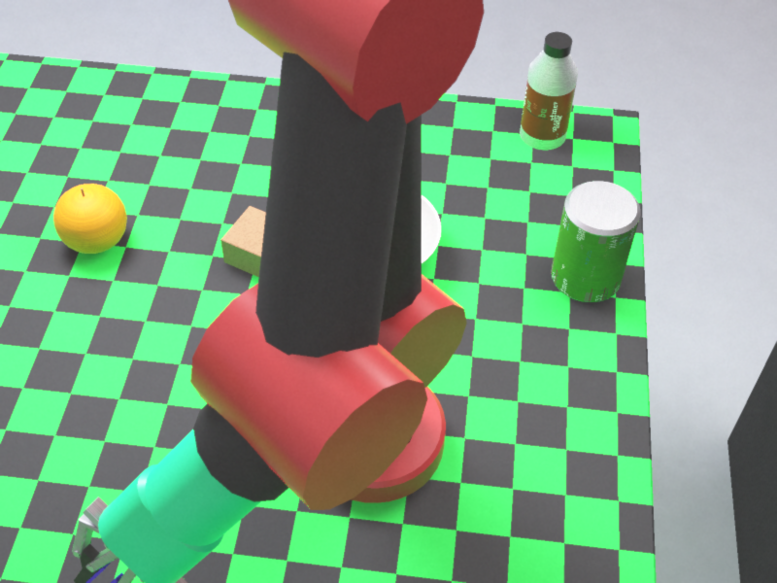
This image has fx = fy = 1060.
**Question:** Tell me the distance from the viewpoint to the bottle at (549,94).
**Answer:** ~118.4 cm.

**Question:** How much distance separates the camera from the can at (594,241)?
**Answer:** ~102.8 cm.

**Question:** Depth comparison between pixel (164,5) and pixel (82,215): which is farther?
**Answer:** Pixel (164,5).

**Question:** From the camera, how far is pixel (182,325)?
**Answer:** ~107.8 cm.

